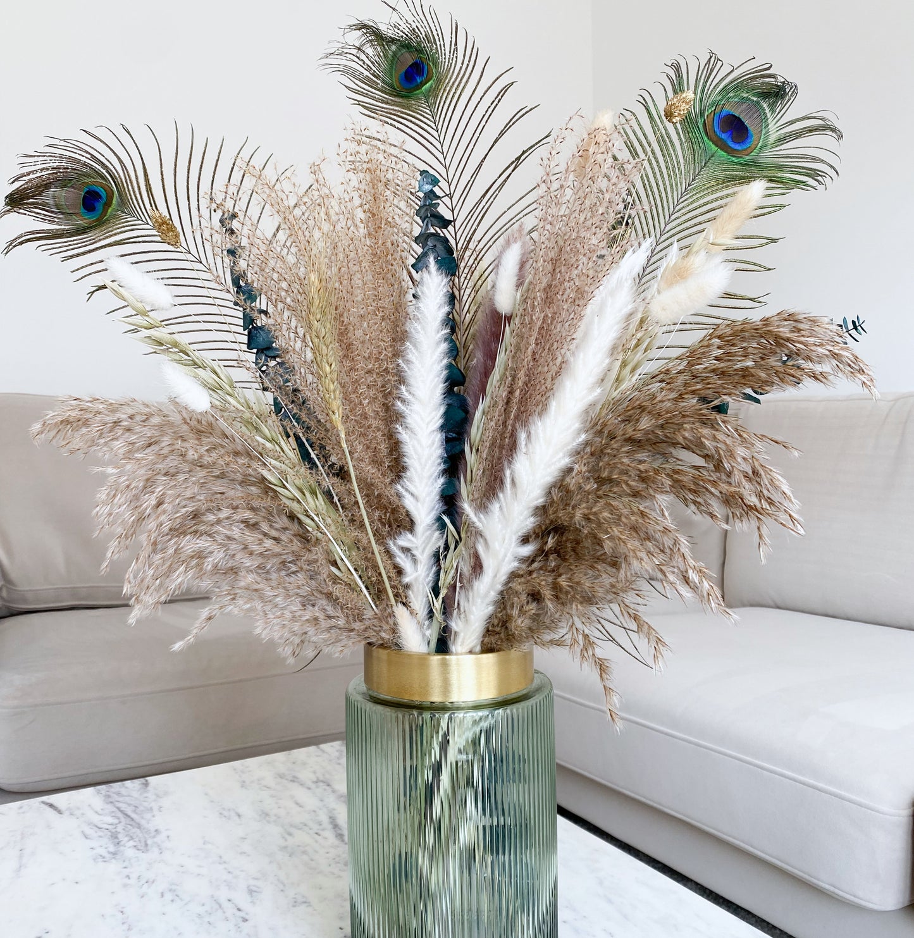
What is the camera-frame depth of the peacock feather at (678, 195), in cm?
61.2
